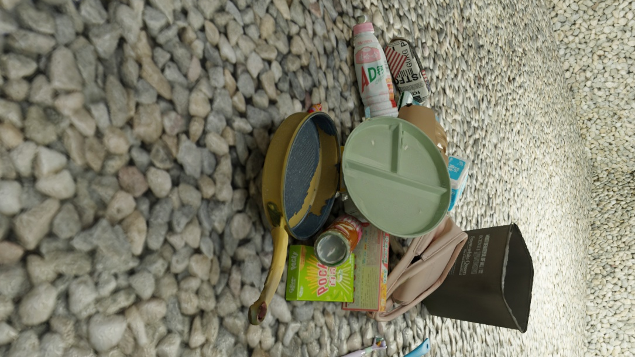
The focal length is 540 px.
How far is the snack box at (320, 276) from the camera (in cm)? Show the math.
Endpoints: (286, 274), (354, 274)
True size ≈ 11.3 cm
Apparent size = 354 - 286 = 68 px
Depth = focal length * true size / apparent size = 540 * 11.3 / 68 = 89.7 cm
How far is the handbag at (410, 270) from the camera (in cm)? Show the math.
Endpoints: (451, 218), (380, 321)
True size ≈ 24.5 cm
Apparent size = sqrt((451 - 380)^2 + (321 - 218)^2) = 125 px
Depth = focal length * true size / apparent size = 540 * 24.5 / 125 = 105.8 cm
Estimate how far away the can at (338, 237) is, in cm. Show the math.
Endpoints: (354, 217), (320, 263)
True size ≈ 9.3 cm
Apparent size = sqrt((354 - 320)^2 + (263 - 217)^2) = 57 px
Depth = focal length * true size / apparent size = 540 * 9.3 / 57 = 88.1 cm
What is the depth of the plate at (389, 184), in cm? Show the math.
Endpoints: (395, 117), (395, 235)
True size ≈ 21.3 cm
Apparent size = 235 - 117 = 118 px
Depth = focal length * true size / apparent size = 540 * 21.3 / 118 = 97.5 cm
